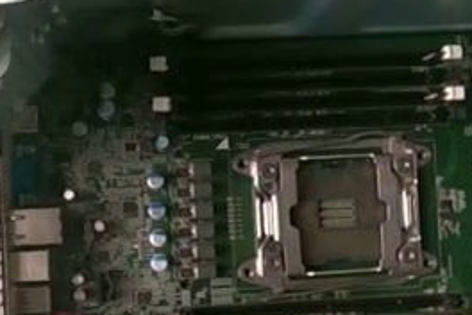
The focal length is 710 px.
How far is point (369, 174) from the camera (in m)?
0.362
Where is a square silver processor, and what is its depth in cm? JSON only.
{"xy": [337, 201], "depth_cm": 36.1}
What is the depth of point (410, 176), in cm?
36.1
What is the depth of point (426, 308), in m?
0.361
